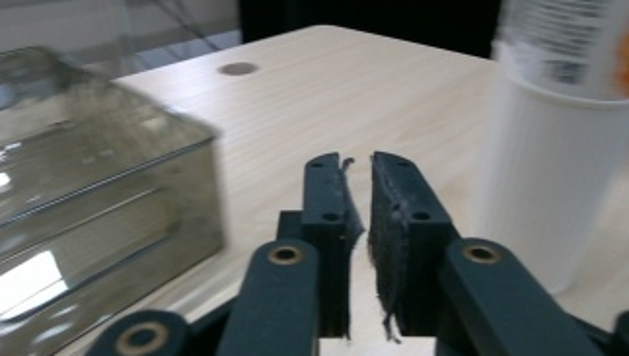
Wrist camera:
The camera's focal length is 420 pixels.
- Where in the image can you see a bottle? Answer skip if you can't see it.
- (583, 100)
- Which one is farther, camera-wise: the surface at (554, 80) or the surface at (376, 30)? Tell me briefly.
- The more distant is the surface at (376, 30).
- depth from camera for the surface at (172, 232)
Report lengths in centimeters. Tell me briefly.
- Looks like 22.9 centimeters.
